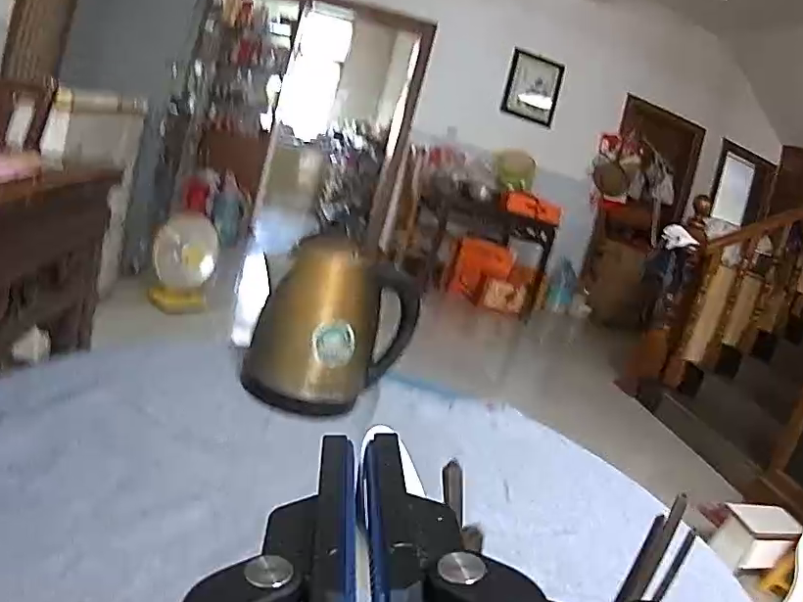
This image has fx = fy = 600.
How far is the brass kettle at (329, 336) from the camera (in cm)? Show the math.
Actual size ≈ 20.1 cm
Opposite edges: (289, 410), (370, 263)
Size in the image = √((370 − 289)² + (410 − 263)²) = 168 px
Depth = focal length × actual size ÷ size in the image = 600 × 20.1 ÷ 168 = 71.8 cm
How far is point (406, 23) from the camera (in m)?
4.408
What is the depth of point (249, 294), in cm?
320.6
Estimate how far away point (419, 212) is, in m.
4.607
